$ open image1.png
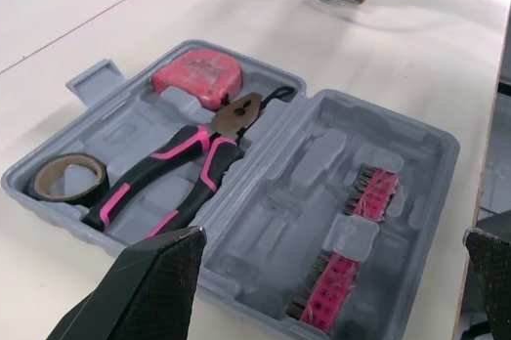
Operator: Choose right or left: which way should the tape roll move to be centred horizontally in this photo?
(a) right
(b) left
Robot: (a)
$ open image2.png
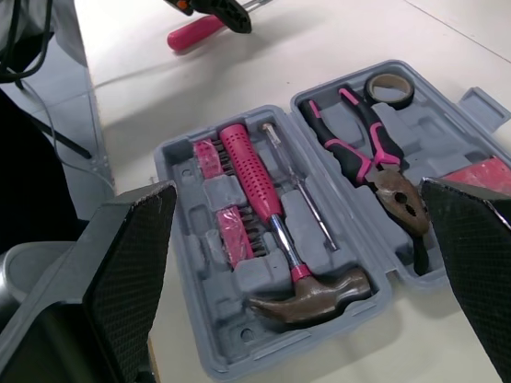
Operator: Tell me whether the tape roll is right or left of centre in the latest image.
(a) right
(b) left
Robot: (a)
